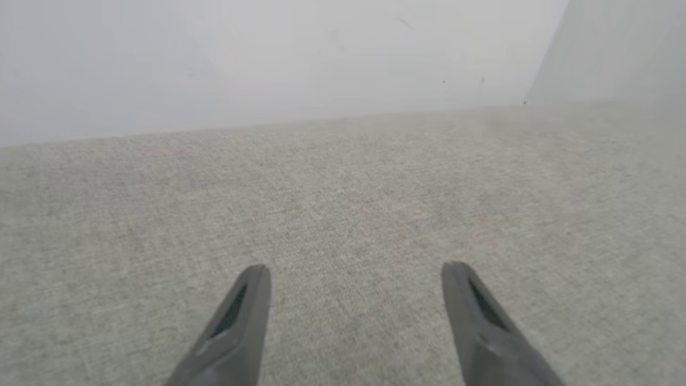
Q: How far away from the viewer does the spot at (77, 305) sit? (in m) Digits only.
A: 0.123
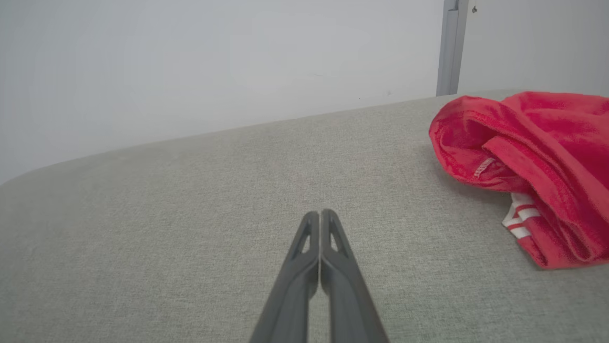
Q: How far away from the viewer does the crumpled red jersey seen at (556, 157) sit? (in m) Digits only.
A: 0.151
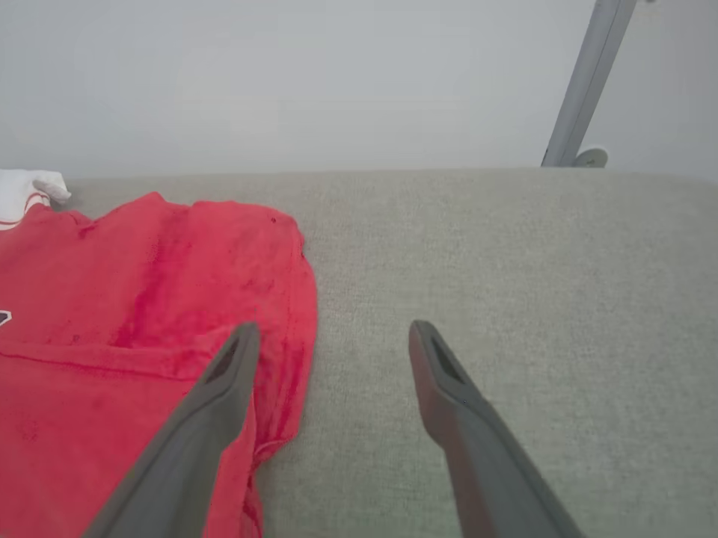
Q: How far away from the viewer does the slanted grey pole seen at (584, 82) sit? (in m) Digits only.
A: 0.508
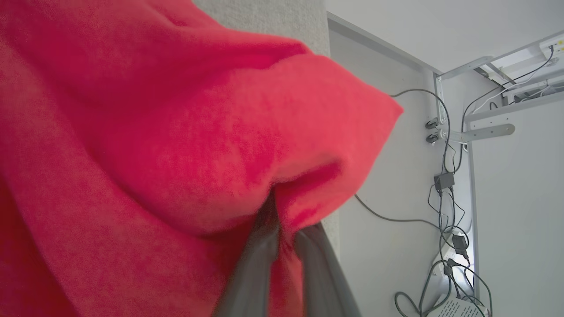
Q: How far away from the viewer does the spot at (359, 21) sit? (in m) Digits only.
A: 0.671
